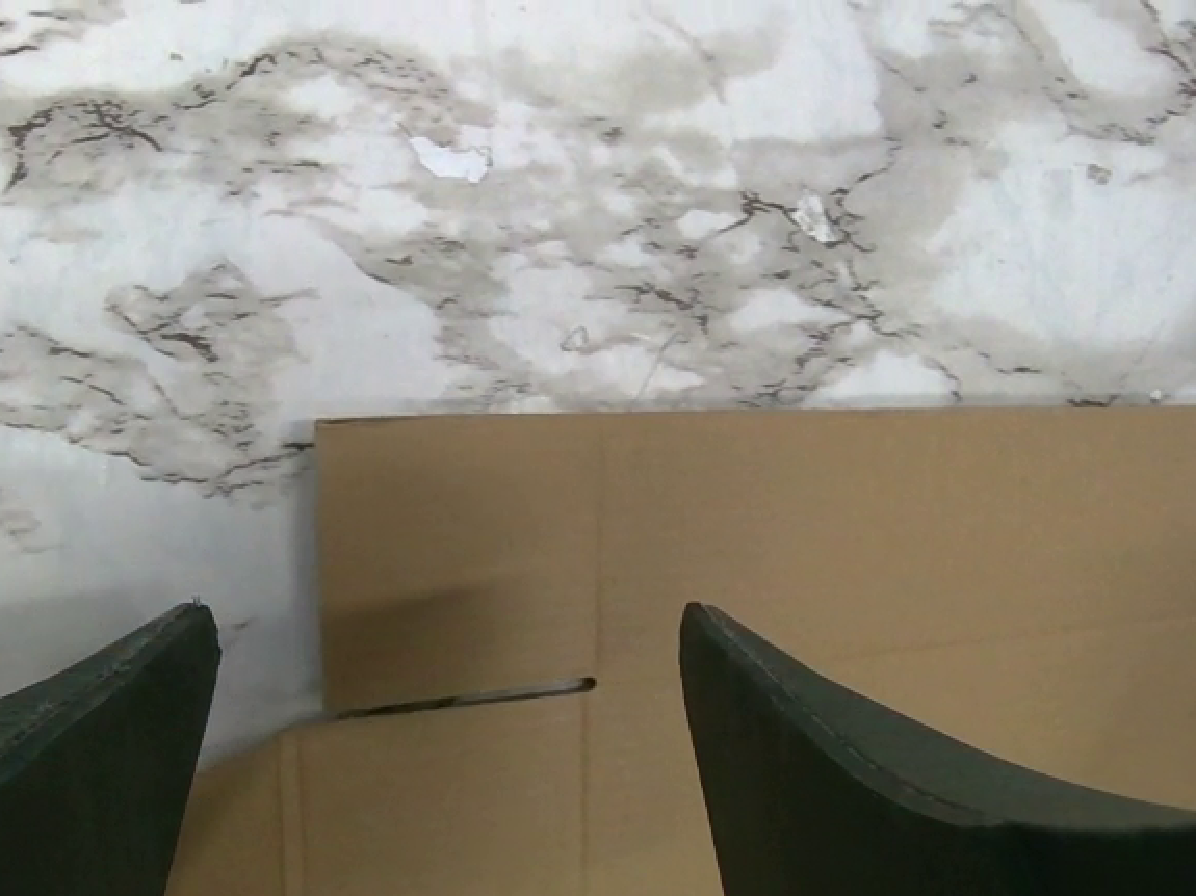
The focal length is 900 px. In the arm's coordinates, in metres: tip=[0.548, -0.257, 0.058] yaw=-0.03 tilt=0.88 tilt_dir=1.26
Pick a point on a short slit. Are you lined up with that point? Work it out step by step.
Short slit: pixel (462, 699)
Where the gripper would land, going straight down: (396, 597)
Gap right in the image: about 0.014 m
Gap up in the image: about -0.023 m
Image right, in the arm's axes = (cos(yaw), sin(yaw)) = (cos(-0.03), sin(-0.03)) = (1.000, -0.030)
Image up, in the arm's axes = (-sin(yaw), cos(yaw)) = (0.030, 1.000)
Move = gap right * image right + gap up * image up = 0.014 * (1.000, -0.030) + (-0.023) * (0.030, 1.000) = (0.013, -0.023) m
Target = tip + move = (0.548, -0.257) + (0.013, -0.023) = (0.561, -0.280) m
Length of the move = sqrt(0.013^2 + (-0.023)^2) = 0.026 m
Lined up (within 0.02 m)? 0.026 >= 0.02, so no
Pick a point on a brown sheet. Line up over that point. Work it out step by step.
Brown sheet: pixel (847, 562)
Where the gripper would land, going straight down: (396, 597)
Gap right in the image: about 0.109 m
Gap up in the image: about 0.003 m
Image right, in the arm's axes = (cos(yaw), sin(yaw)) = (cos(-0.03), sin(-0.03)) = (1.000, -0.030)
Image up, in the arm's axes = (-sin(yaw), cos(yaw)) = (0.030, 1.000)
Move = gap right * image right + gap up * image up = 0.109 * (1.000, -0.030) + 0.003 * (0.030, 1.000) = (0.109, 0.000) m
Target = tip + move = (0.548, -0.257) + (0.109, 0.000) = (0.657, -0.257) m
Length of the move = sqrt(0.109^2 + 0.000^2) = 0.109 m
Lined up before moving (within 0.02 m)? 0.109 >= 0.02, so no
